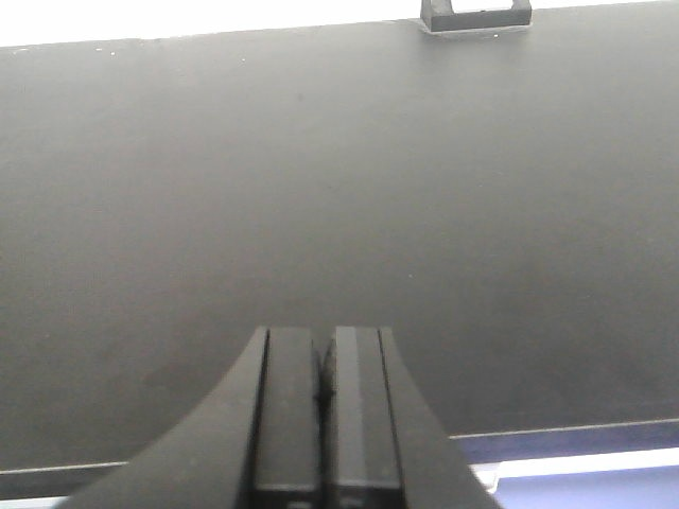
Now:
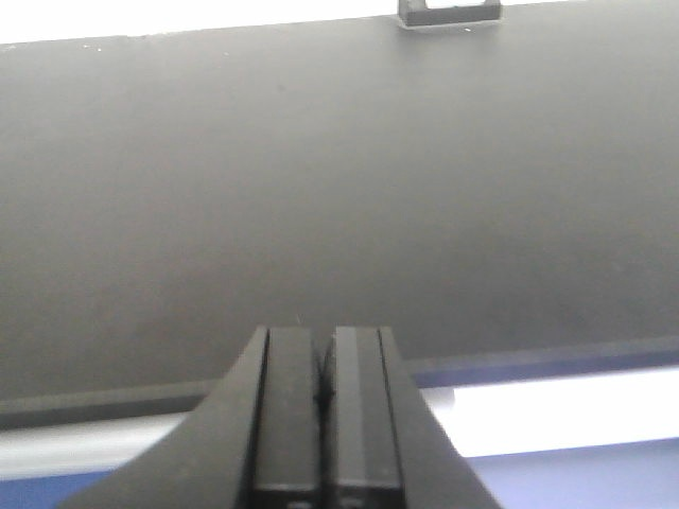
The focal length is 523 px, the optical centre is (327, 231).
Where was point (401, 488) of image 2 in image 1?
on the gripper
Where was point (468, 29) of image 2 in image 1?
[495, 35]
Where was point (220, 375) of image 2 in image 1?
hidden
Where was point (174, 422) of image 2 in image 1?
hidden
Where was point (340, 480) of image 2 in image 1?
on the gripper
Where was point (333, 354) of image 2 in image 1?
on the gripper
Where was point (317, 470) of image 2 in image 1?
on the gripper
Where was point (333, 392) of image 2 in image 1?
on the gripper
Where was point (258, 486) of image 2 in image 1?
on the gripper
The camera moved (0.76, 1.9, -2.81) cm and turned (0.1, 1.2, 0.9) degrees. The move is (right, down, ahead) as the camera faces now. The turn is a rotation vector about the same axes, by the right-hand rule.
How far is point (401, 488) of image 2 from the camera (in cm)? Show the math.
In image 1: it moves with the camera, so can't triangulate
Depth ≈ 6.9 cm
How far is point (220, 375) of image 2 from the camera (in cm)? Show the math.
In image 1: hidden, so can't triangulate
Depth ≈ 27.4 cm
